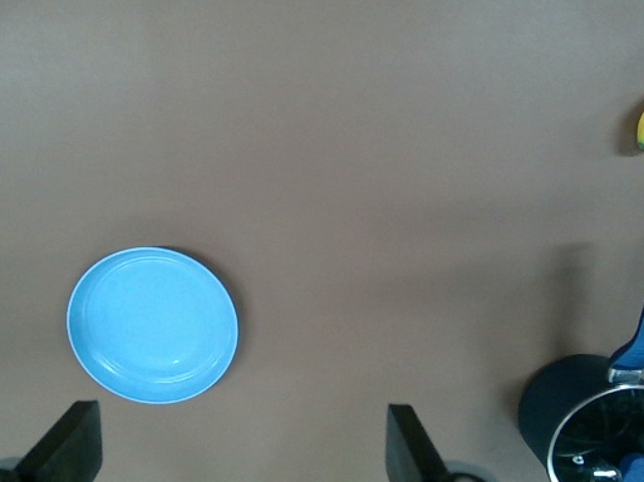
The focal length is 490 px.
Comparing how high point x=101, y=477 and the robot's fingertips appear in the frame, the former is lower.
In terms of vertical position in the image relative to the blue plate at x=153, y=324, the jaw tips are further down.
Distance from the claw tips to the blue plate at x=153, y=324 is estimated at 0.444 meters.
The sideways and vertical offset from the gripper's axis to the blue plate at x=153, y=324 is 0.137 meters left and 0.091 meters down.
